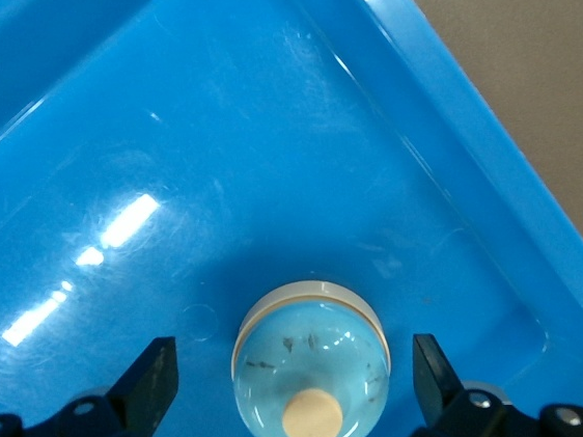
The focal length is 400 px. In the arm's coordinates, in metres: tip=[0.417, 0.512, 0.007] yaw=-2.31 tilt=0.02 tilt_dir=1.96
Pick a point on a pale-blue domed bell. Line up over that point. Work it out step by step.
Pale-blue domed bell: pixel (310, 364)
Where the gripper would land: (294, 342)
Gap right in the image ≈ 0.007 m
Gap up in the image ≈ 0.007 m (measured parallel to the ground, though from here the point appears below the landing spot)
Image right, in the arm's axes = (cos(yaw), sin(yaw)) = (cos(-2.31), sin(-2.31)) = (-0.674, -0.739)
Image up, in the arm's axes = (-sin(yaw), cos(yaw)) = (0.739, -0.674)
Move = gap right × image right + gap up × image up = 0.007 × (-0.674, -0.739) + 0.007 × (0.739, -0.674) = (0.000, -0.010) m
New position = tip + move = (0.417, 0.512) + (0.000, -0.010) = (0.417, 0.502) m
Distance to move = √(0.000² + (-0.010)²) = 0.010 m
Lined up before the move (within 0.02 m)? 0.010 < 0.02, so yes
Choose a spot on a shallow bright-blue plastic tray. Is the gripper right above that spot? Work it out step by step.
Shallow bright-blue plastic tray: pixel (484, 164)
Where the gripper would land: (294, 342)
Gap right in the image ≈ 0.067 m
Gap up in the image ≈ 0.073 m
Image right, in the arm's axes = (cos(yaw), sin(yaw)) = (cos(-2.31), sin(-2.31)) = (-0.674, -0.739)
Image up, in the arm's axes = (-sin(yaw), cos(yaw)) = (0.739, -0.674)
Move = gap right × image right + gap up × image up = 0.067 × (-0.674, -0.739) + 0.073 × (0.739, -0.674) = (0.009, -0.099) m
New position = tip + move = (0.417, 0.512) + (0.009, -0.099) = (0.426, 0.413) m
Distance to move = √(0.009² + (-0.099)²) = 0.099 m
Lined up (within 0.02 m)? 0.099 ≥ 0.02, so no
